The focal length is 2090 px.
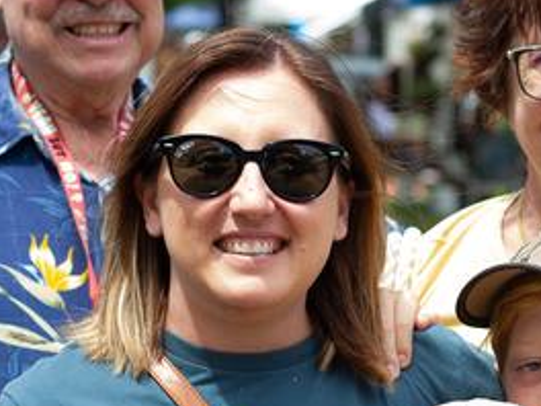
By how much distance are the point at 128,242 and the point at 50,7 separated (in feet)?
2.78

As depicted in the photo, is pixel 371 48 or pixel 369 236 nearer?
pixel 369 236

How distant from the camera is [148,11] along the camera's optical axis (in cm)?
366

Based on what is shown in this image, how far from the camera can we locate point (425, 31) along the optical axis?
34.3m

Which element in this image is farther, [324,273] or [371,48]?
[371,48]

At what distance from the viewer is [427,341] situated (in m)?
2.88

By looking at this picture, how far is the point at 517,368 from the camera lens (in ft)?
8.98

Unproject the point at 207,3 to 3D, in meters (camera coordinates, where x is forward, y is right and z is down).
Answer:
(28.69, -0.85, -2.71)

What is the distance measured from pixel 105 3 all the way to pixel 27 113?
0.75 ft

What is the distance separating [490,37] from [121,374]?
0.91m

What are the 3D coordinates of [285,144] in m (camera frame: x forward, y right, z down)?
(2.67, 0.02, -0.07)

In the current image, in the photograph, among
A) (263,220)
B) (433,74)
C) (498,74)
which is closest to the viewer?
(263,220)

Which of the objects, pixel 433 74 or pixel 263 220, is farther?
pixel 433 74

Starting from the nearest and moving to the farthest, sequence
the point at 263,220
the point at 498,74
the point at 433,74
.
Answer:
the point at 263,220, the point at 498,74, the point at 433,74

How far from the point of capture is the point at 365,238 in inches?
114

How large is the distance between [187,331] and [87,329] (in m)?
0.14

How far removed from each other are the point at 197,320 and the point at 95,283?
2.20 ft

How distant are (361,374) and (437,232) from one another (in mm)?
662

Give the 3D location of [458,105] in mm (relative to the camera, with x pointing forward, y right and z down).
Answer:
(3789, 339, -176)

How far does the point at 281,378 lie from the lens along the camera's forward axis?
2.71 meters

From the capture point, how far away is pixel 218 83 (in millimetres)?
2734

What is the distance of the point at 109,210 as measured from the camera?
2.84 meters

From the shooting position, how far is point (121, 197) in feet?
9.22
